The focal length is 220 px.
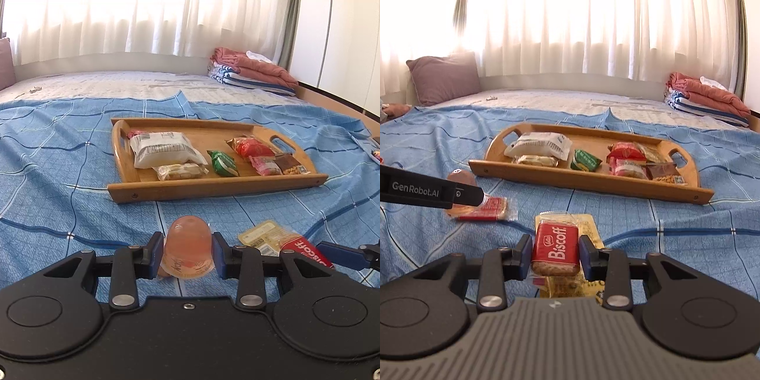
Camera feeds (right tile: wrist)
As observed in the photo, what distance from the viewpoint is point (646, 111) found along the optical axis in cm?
96.2

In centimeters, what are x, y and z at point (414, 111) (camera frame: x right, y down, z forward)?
(-79.2, -40.4, 85.7)

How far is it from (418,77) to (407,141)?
98.8 cm

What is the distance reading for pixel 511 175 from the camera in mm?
307

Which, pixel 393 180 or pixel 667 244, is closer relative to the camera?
pixel 393 180

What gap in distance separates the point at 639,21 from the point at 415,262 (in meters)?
1.746

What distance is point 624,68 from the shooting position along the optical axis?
4.513 feet

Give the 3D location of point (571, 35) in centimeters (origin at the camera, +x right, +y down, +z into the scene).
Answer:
(2.5, -114.2, 132.8)

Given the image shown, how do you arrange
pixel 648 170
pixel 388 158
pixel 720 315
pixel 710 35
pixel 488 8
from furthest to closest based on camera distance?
pixel 488 8
pixel 710 35
pixel 388 158
pixel 648 170
pixel 720 315

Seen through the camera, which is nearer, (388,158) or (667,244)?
(667,244)

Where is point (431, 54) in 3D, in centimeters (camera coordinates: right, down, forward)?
(-102.2, -101.8, 114.7)

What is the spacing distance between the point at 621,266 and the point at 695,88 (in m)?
1.333

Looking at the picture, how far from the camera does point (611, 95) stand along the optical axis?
1.467 m

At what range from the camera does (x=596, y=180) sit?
0.959 ft

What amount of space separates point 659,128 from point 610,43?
104.7cm

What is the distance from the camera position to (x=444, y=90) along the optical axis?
4.039 ft

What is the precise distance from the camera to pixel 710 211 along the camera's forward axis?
0.271m

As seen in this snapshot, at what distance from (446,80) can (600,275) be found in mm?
1644

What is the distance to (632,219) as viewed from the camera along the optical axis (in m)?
0.251

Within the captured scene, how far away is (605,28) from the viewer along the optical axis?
1.249m

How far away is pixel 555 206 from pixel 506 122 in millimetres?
438

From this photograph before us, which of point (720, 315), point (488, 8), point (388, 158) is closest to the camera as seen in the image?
point (720, 315)
